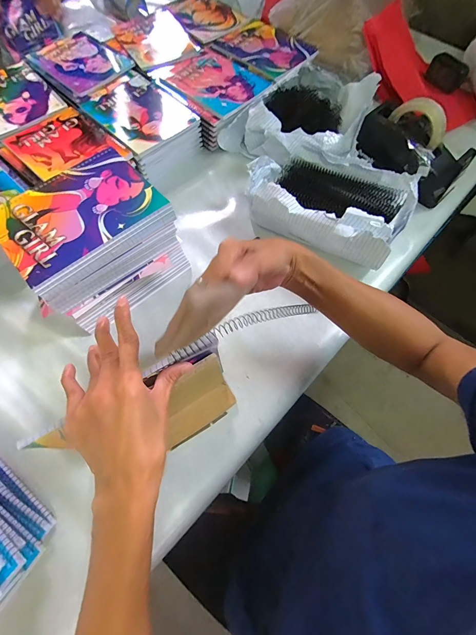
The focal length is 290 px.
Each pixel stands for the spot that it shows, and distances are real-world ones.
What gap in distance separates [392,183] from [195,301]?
522 mm

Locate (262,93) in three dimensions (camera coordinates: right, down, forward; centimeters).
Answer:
(4.9, -45.0, 59.2)

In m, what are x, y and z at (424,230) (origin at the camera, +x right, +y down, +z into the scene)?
(0.372, -0.174, 0.588)

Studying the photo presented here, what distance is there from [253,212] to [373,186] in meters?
0.233

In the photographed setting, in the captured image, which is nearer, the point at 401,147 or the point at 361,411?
the point at 401,147

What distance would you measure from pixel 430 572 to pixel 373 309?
23.5 cm

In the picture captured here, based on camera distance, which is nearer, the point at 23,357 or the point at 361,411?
the point at 23,357

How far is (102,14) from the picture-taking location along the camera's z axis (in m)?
0.907

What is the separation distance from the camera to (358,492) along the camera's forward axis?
0.964 ft

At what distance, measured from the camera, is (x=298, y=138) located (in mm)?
590

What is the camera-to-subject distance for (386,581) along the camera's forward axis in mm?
199

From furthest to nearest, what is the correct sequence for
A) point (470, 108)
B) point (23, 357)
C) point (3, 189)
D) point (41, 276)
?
point (470, 108), point (3, 189), point (23, 357), point (41, 276)

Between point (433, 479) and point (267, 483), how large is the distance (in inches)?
15.67

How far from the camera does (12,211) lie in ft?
1.259

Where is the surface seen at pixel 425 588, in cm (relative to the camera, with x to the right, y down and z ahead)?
(11.3, 16.3, 17.8)

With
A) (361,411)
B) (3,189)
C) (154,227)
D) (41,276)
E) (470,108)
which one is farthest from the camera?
(361,411)

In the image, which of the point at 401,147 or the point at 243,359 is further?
the point at 401,147

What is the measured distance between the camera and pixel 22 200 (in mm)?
392

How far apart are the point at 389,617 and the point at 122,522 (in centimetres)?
18.5

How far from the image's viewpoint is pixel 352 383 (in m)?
1.228

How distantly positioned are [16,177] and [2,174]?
0.78 inches

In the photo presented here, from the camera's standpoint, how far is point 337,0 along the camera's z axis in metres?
0.655

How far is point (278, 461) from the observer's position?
0.582m
